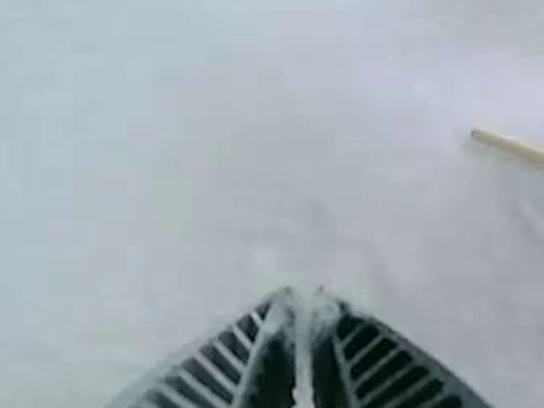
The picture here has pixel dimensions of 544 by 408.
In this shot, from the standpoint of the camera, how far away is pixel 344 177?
0.241 meters

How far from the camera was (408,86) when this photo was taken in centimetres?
25.4

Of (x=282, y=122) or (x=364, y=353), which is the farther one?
(x=282, y=122)

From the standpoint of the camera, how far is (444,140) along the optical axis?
0.239 metres

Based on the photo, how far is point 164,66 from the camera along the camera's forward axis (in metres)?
0.289

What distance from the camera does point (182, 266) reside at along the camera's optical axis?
0.785 ft

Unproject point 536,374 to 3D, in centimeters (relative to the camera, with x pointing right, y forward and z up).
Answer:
(7.0, 19.6, -4.5)

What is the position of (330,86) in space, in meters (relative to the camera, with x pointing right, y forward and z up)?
(0.021, 0.262, 0.042)

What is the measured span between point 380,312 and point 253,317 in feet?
0.327

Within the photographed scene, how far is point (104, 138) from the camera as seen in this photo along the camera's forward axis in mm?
275

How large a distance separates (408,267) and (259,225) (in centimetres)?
5.0

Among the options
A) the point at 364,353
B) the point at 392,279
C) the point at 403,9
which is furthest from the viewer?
the point at 403,9

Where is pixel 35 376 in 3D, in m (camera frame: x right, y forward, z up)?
(-0.070, 0.232, -0.051)

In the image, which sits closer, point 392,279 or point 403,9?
point 392,279

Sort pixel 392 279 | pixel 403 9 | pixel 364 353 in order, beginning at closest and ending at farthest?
pixel 364 353
pixel 392 279
pixel 403 9

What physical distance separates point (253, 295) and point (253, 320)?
0.108 m

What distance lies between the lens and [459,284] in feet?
0.699

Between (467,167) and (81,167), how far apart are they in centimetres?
13.5

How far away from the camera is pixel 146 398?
3.94 inches

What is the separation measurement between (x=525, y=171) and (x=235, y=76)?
0.112 meters

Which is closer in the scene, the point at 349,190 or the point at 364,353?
the point at 364,353

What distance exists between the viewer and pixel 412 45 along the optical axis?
26.4cm

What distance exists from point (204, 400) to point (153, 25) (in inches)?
9.02
